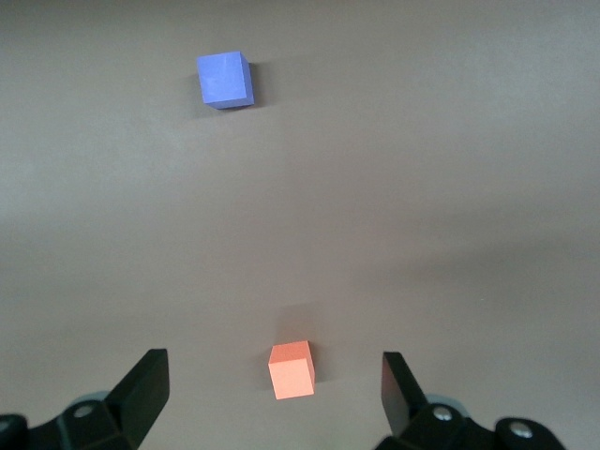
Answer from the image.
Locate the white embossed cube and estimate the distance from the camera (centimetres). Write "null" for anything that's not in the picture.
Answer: null
Give the pixel coordinates of an orange cube. Write "null" for anything that's not in the picture.
Answer: (292,368)
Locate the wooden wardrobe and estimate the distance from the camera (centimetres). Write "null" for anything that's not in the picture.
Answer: null
